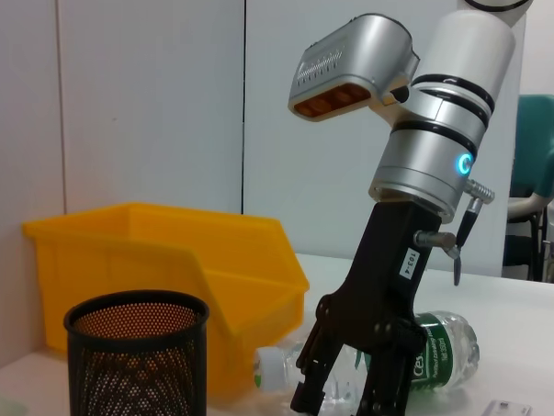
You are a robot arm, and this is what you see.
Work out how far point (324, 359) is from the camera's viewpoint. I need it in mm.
347 mm
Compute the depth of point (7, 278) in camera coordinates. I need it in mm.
473 mm
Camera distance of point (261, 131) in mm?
861 mm
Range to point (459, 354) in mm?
428 mm
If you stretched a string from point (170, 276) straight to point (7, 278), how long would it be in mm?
155 mm
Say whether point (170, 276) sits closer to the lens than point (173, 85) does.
yep
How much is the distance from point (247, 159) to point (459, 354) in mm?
519 mm
